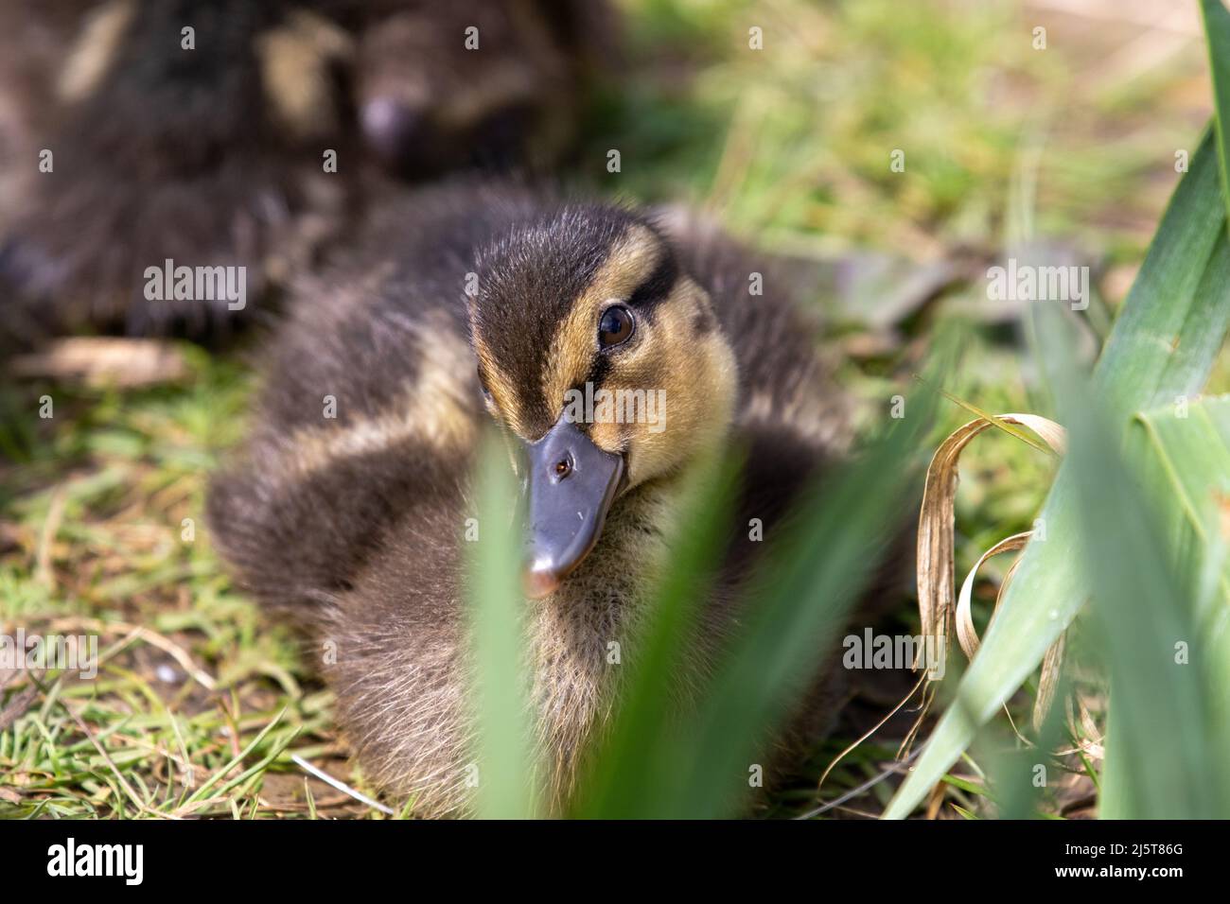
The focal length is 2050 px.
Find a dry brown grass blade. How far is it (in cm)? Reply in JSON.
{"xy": [945, 516], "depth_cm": 25.8}
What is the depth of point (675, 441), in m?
0.256
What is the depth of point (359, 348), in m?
0.298
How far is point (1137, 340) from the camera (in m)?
0.249
